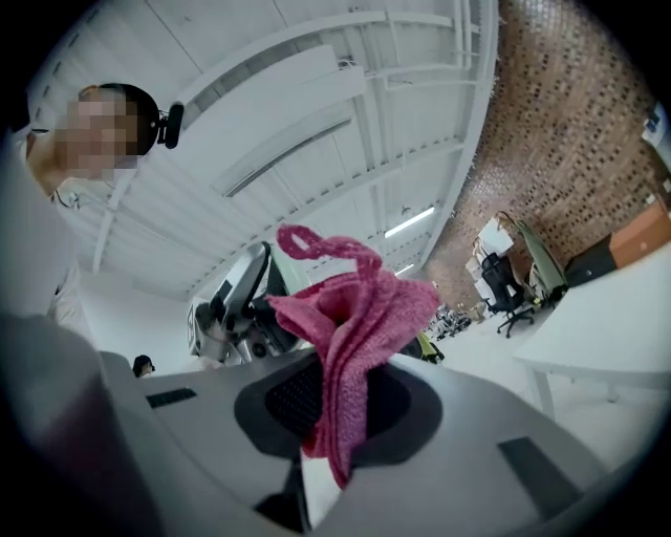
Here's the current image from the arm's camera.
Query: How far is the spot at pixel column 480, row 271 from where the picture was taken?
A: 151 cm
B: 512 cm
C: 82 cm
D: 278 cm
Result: D
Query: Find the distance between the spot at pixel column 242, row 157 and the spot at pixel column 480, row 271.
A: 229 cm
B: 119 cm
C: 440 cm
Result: C
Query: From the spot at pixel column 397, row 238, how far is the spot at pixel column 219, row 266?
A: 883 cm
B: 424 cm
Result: B
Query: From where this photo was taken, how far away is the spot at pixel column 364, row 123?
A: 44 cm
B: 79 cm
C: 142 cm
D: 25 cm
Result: C
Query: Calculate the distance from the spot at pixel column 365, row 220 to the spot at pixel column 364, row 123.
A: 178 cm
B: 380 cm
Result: A
